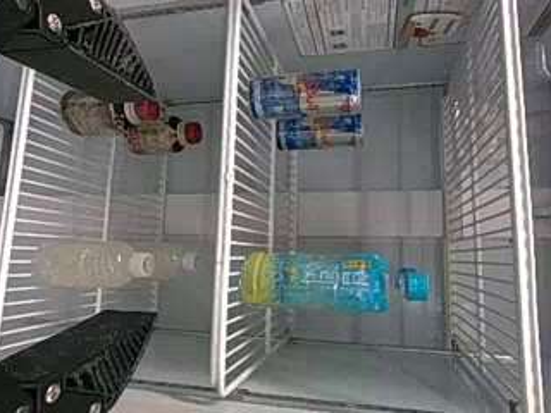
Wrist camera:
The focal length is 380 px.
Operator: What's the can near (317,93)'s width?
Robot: 1.8 inches
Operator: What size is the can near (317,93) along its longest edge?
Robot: 5.1 inches
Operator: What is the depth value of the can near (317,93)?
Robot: 16.9 inches
